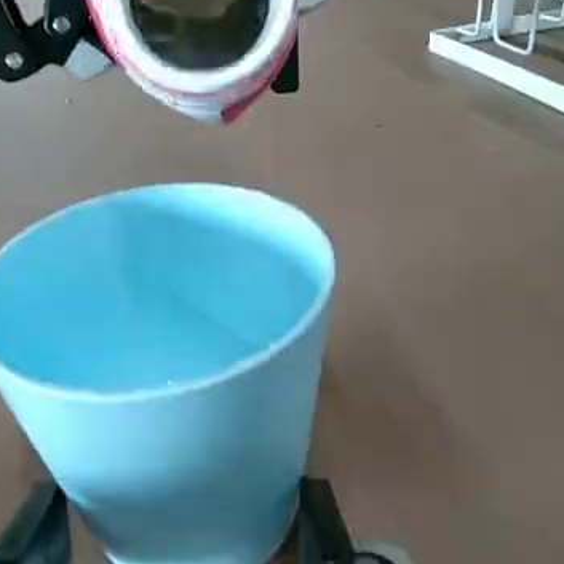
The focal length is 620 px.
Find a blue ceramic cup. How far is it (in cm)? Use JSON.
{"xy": [146, 328], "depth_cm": 17.0}
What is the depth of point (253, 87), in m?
0.145
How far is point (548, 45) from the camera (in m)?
0.456
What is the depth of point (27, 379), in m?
0.107
